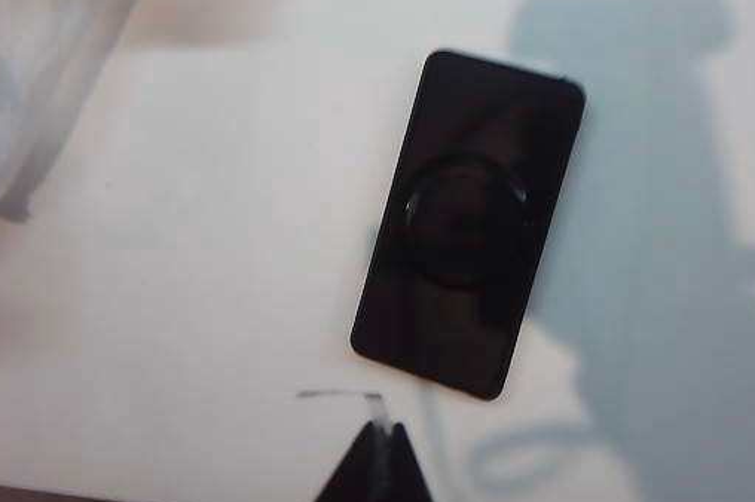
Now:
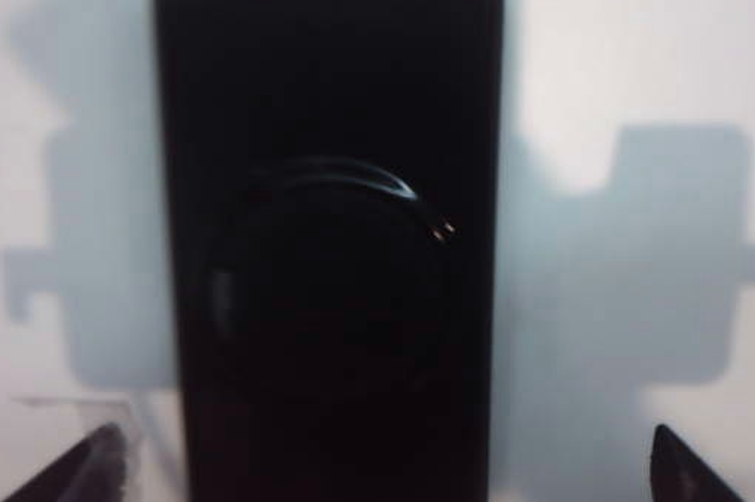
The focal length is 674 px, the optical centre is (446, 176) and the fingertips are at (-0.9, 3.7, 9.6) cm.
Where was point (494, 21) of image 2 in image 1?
[578, 111]
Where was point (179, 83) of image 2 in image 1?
[422, 102]
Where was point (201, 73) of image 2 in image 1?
[433, 100]
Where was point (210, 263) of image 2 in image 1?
[412, 188]
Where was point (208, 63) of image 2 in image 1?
[438, 96]
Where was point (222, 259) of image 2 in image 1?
[418, 187]
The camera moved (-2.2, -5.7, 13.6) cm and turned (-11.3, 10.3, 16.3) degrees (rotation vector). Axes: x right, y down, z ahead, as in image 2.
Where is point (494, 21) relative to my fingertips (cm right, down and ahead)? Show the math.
Same point in image 1: (578, 111)
Lens distortion: small
Corrected for the turn = (578, 111) rotated by (11.3, -10.3, -16.3) degrees = (416, -43)
Shift in x = 416 - 494 = -78 px
Pixels from centre = 416 - 446 = -30 px
Depth = (focal length × move right - pixels from centre × move ahead) / shift = (674 × (-2.2) - (-30) × 13.6) / (-78) = (-1482.8 - (-408)) / (-78) = -1074.8 / (-78) = 13.8 cm
Right of the camera = (x - centre x) × depth / focal length = (494 - 446) × 13.8 / 674 = 1.0 cm
Down from the camera = (y - centre y) × depth / focal length = (21 - 176) × 13.8 / 674 = -3.2 cm
Offset = (right, down, depth) - fingertips = (1.0, -3.2, 13.8) - (-0.9, 3.7, 9.6) = (1.9, -6.9, 4.2) cm
Between the fingers? no
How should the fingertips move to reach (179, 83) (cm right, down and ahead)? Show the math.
Same point in image 1: (422, 102)
Lens distortion: small
Corrected for the turn = (422, 102) rotated by (11.3, -10.3, -16.3) degrees = (255, -11)
Shift in y = -11 - 83 = -94 px
Pixels from centre = -11 - 176 = -187 px
Depth = (focal length × move down - pixels from centre × move ahead) / shift = (674 × (-5.7) - (-187) × 13.6) / (-94) = (-3841.8 - (-2543.2)) / (-94) = -1298.6 / (-94) = 13.8 cm
Right of the camera = (x - centre x) × depth / focal length = (179 - 446) × 13.8 / 674 = -5.5 cm
Down from the camera = (y - centre y) × depth / focal length = (83 - 176) × 13.8 / 674 = -1.9 cm
Offset = (right, down, depth) - fingertips = (-5.5, -1.9, 13.8) - (-0.9, 3.7, 9.6) = (-4.6, -5.6, 4.2) cm
Between the fingers? no
